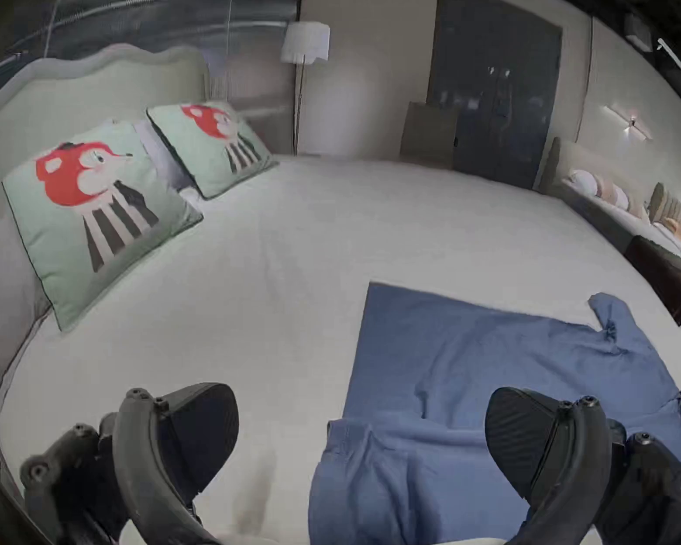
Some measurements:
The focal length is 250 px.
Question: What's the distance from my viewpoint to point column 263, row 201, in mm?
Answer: 644 millimeters

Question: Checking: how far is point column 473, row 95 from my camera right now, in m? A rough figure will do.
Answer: 1.87 meters

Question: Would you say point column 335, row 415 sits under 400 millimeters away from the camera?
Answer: yep

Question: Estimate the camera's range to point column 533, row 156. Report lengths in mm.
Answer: 2034 millimeters

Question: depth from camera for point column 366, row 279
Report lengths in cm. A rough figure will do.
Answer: 39 centimeters

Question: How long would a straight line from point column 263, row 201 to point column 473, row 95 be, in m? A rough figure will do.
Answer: 2.55 meters

